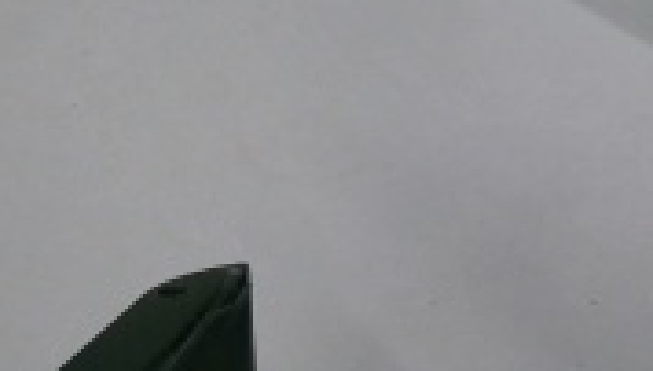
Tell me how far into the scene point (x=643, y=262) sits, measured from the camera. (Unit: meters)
0.143 m

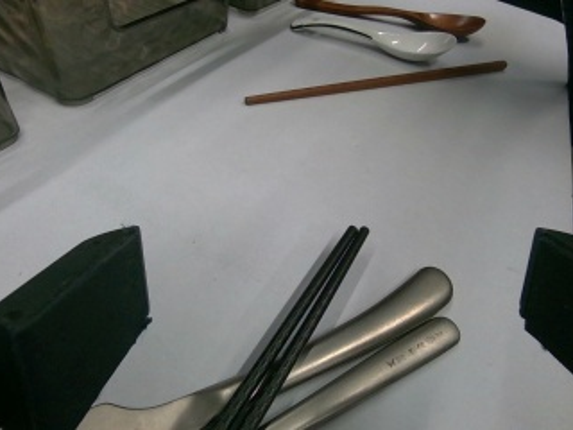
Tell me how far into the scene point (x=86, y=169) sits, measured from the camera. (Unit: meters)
0.185 m

